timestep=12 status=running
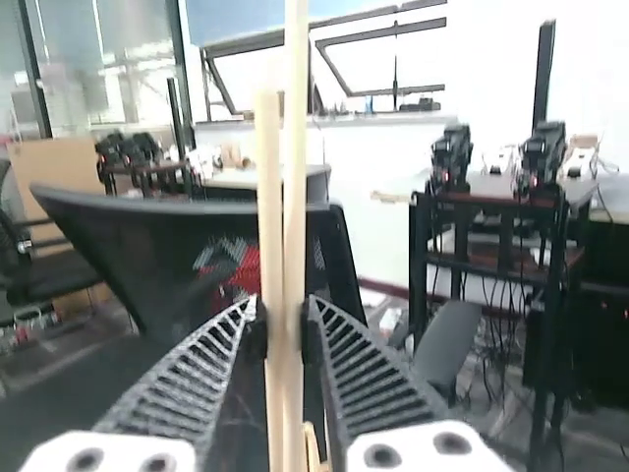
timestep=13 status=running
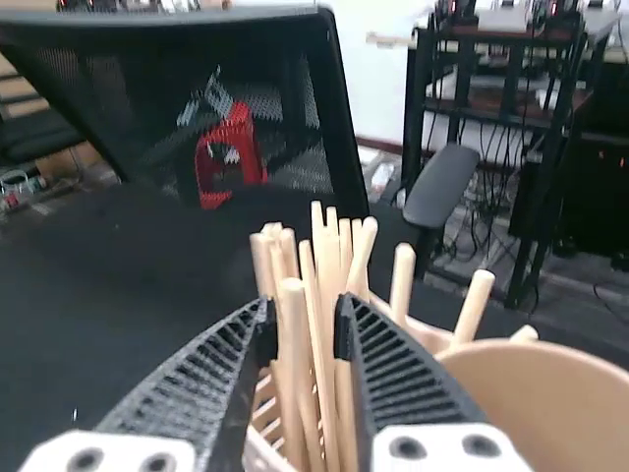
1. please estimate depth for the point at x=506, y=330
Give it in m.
Around 0.36 m.
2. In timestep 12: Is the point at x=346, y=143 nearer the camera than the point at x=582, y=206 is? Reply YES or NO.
NO
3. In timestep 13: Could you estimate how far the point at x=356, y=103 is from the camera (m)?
About 2.27 m from the camera.
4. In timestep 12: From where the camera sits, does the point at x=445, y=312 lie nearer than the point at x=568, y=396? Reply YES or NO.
YES
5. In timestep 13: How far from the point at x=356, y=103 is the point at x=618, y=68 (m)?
Around 1.24 m, point to point.
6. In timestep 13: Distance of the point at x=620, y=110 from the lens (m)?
1.26 m or so.
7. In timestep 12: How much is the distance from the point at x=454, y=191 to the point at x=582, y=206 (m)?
Just about 0.31 m.
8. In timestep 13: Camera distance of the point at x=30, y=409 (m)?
0.34 m, roughly.
